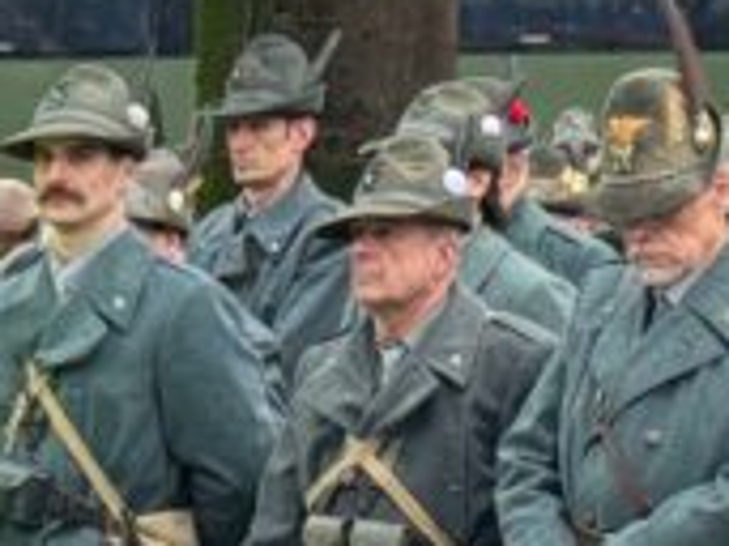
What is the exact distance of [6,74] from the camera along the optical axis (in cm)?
2798

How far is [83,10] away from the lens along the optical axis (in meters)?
27.7

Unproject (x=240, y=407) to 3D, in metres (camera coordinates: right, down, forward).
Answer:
(-0.26, 0.28, 10.54)

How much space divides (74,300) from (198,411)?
0.35m

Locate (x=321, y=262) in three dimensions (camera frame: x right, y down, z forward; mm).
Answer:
(-104, -26, 12280)

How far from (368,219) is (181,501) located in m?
1.12

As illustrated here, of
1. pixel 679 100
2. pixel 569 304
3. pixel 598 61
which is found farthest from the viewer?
pixel 598 61

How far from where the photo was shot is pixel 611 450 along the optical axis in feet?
30.0

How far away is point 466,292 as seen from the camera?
32.7 feet

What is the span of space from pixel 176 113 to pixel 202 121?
12.6m

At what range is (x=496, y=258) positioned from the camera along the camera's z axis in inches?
440

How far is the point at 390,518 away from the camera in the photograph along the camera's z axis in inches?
381

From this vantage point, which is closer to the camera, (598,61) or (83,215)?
(83,215)

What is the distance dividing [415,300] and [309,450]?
14.5 inches

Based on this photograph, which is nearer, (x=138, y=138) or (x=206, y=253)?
(x=138, y=138)

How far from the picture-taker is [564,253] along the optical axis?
1284 centimetres

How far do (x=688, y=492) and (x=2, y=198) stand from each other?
738cm

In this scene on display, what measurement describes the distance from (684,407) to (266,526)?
1153 millimetres

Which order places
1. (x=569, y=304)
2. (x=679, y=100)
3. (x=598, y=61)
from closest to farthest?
(x=679, y=100)
(x=569, y=304)
(x=598, y=61)

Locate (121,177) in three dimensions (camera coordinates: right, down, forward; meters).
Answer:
(-0.52, -0.21, 10.82)

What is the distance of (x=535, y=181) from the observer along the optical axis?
590 inches

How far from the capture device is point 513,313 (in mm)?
10834
